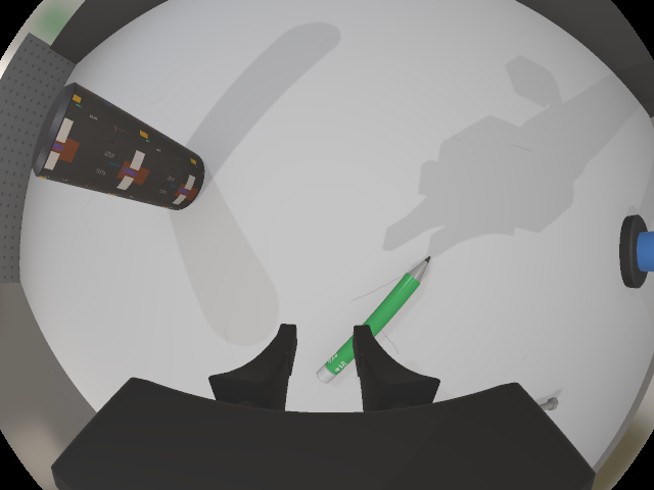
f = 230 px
Looking through the camera, the can at (113, 152) is about 8.1 cm away.
In this image, the depth of the marker at (376, 321) is roughly 13.9 cm.
The camera is separated from the surface at (503, 374) by 13.3 cm.
The z-distance from the camera to the surface at (352, 227) is 15.5 cm.
The camera depth at the surface at (183, 280) is 17.1 cm.
